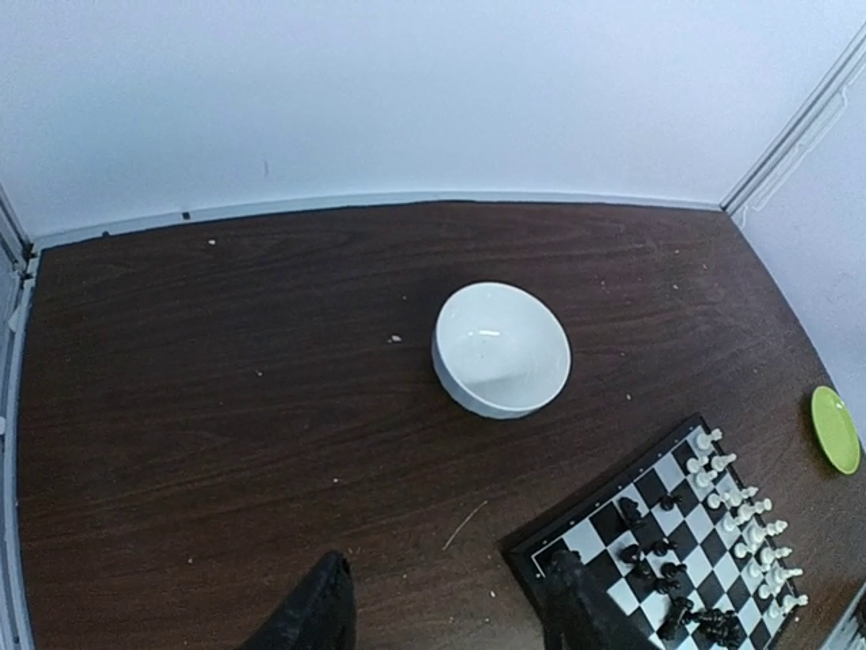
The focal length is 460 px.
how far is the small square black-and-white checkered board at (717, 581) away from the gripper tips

roughly 416 mm

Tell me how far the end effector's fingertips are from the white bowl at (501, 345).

roughly 331 mm

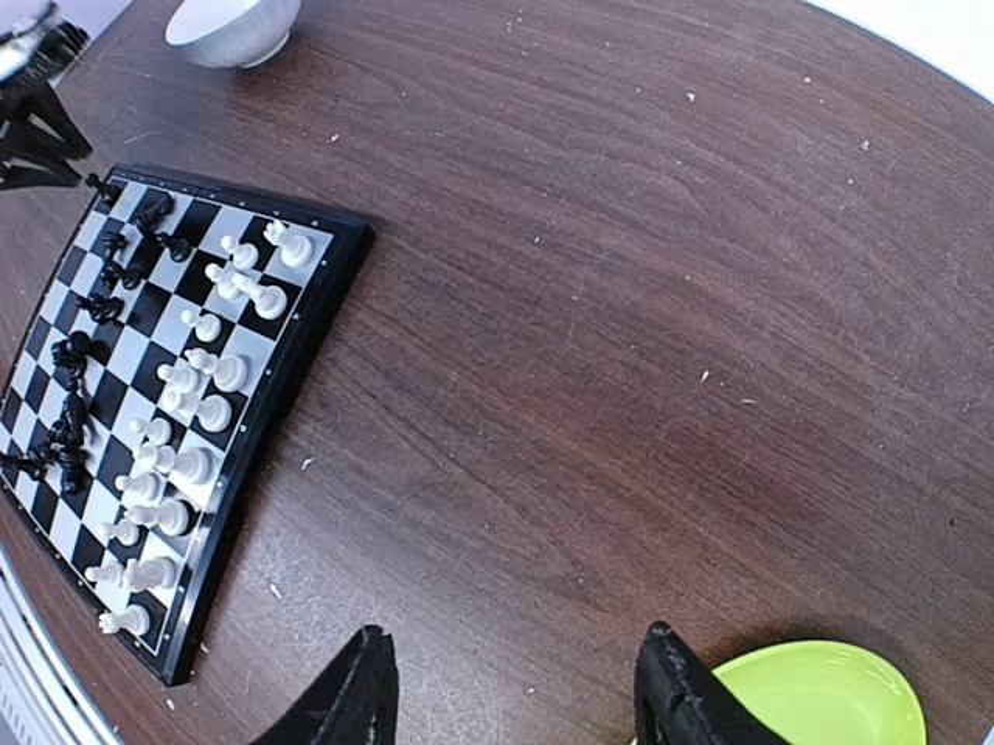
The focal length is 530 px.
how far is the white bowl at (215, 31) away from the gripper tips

roughly 411 mm

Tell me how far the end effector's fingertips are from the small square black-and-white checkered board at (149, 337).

roughly 291 mm

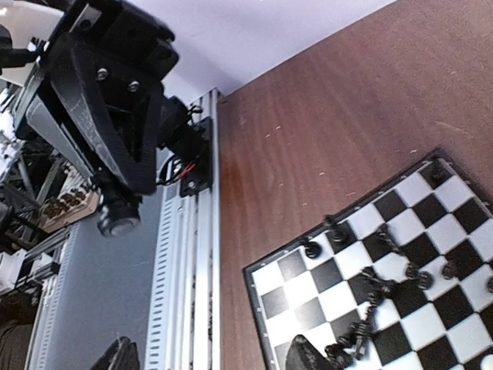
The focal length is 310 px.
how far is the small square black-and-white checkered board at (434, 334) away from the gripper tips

roughly 226 mm

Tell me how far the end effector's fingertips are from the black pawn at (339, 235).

roughly 252 mm

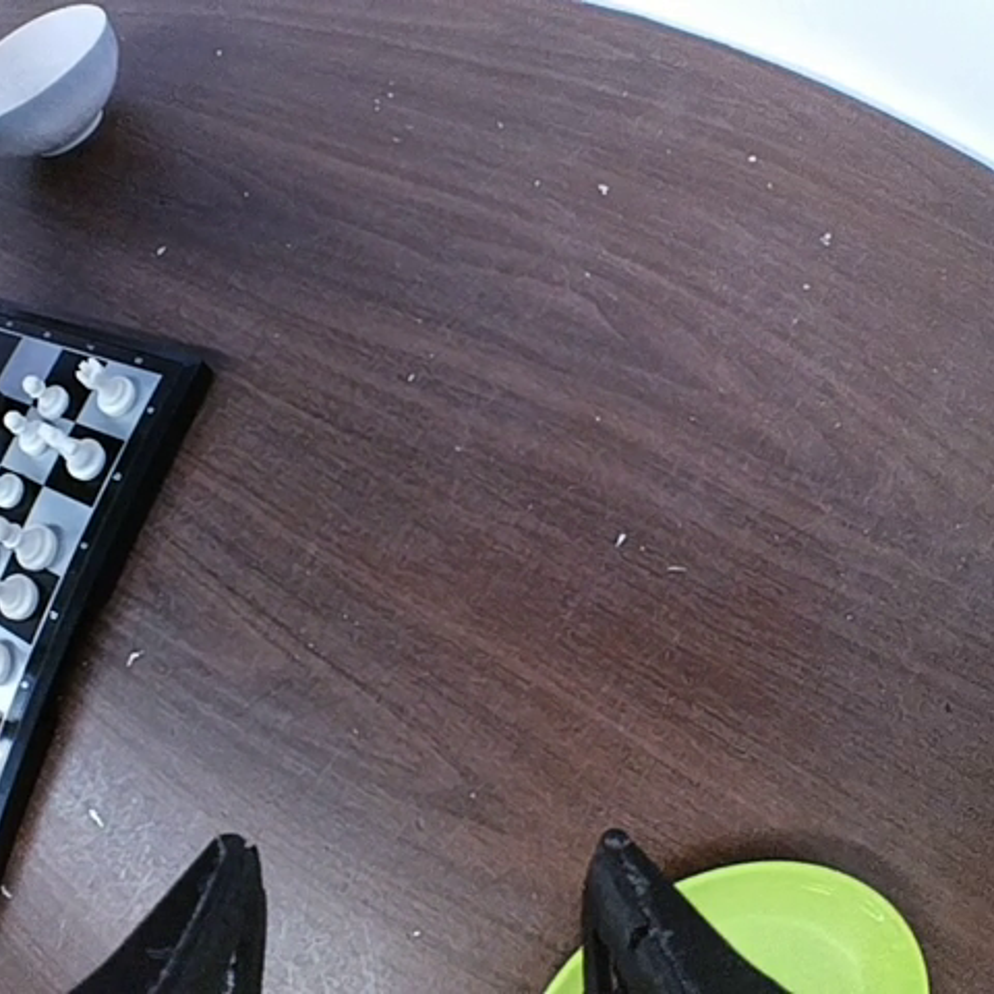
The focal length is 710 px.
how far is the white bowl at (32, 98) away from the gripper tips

roughly 417 mm

